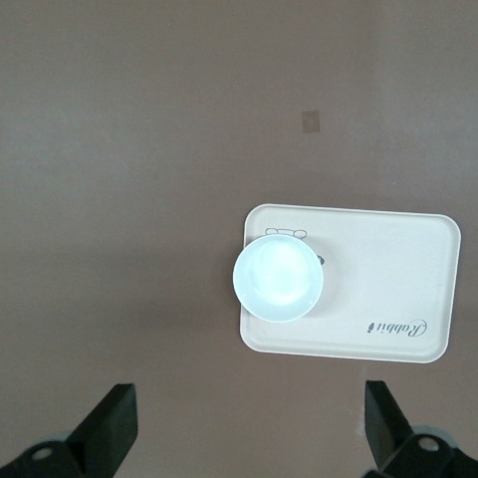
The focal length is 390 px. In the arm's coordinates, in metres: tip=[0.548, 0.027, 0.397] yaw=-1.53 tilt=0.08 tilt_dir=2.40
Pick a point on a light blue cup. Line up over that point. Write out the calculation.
Light blue cup: pixel (277, 269)
Going straight down, the gripper lands at: (285, 248)
Error right in the picture ≈ -0.011 m
Error up in the picture ≈ -0.031 m
Picture right, in the arm's axes = (cos(yaw), sin(yaw)) = (cos(-1.53), sin(-1.53)) = (0.041, -0.999)
Picture up, in the arm's axes = (-sin(yaw), cos(yaw)) = (0.999, 0.041)
Move = error right * picture right + error up * picture up = -0.011 * (0.041, -0.999) + (-0.031) * (0.999, 0.041) = (-0.031, 0.010) m
Target = tip + move = (0.548, 0.027) + (-0.031, 0.010) = (0.517, 0.037) m
Distance to move = sqrt((-0.031)^2 + 0.010^2) = 0.033 m
Lined up already (within 0.02 m)? 0.033 >= 0.02, so no
